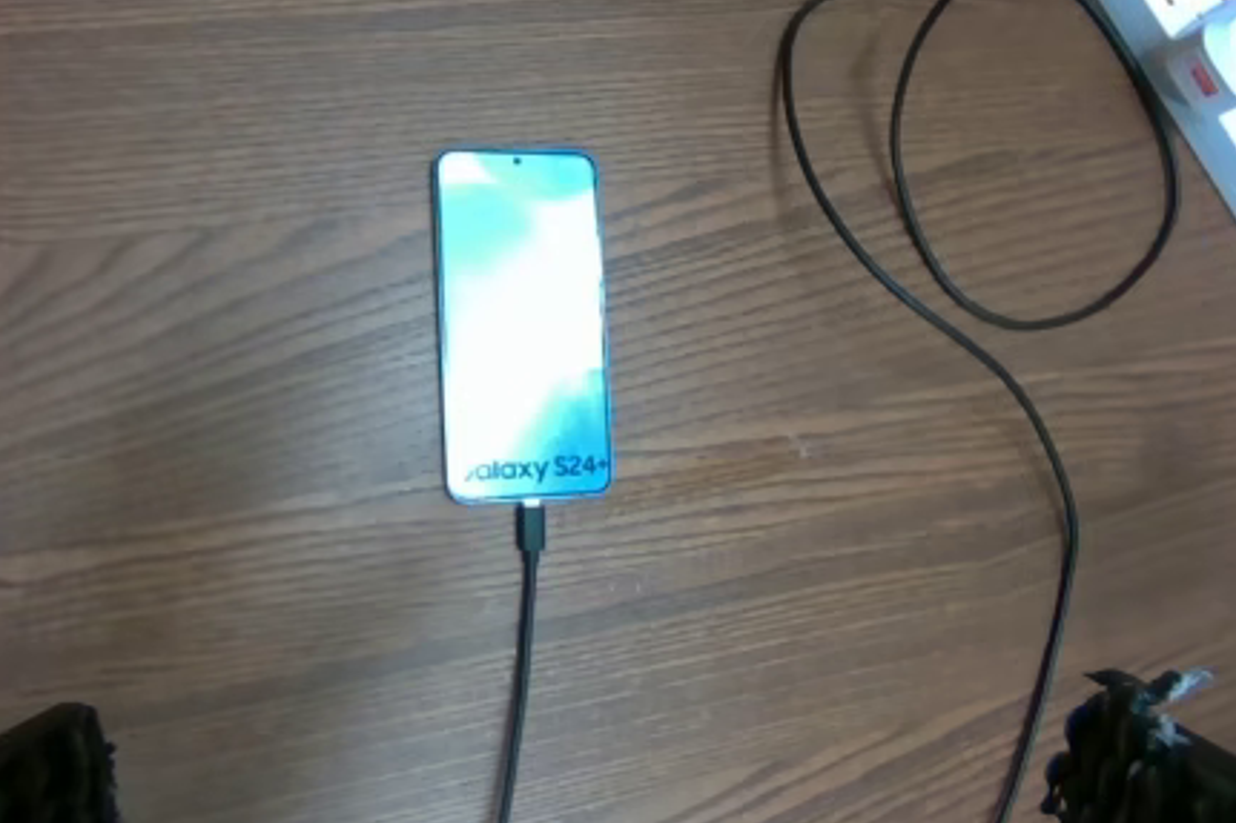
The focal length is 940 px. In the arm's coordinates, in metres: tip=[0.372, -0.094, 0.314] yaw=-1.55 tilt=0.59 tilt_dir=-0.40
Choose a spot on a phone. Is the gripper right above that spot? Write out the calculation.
Phone: at (523, 339)
Where the gripper would land: (362, 553)
Gap right in the image ≈ 0.068 m
Gap up in the image ≈ 0.096 m
Image right, in the arm's axes = (cos(yaw), sin(yaw)) = (cos(-1.55), sin(-1.55)) = (0.021, -1.000)
Image up, in the arm's axes = (-sin(yaw), cos(yaw)) = (1.000, 0.021)
Move = gap right × image right + gap up × image up = 0.068 × (0.021, -1.000) + 0.096 × (1.000, 0.021) = (0.097, -0.066) m
New position = tip + move = (0.372, -0.094) + (0.097, -0.066) = (0.469, -0.160) m
Distance to move = √(0.097² + (-0.066)²) = 0.117 m
Lined up (within 0.02 m)? 0.117 ≥ 0.02, so no
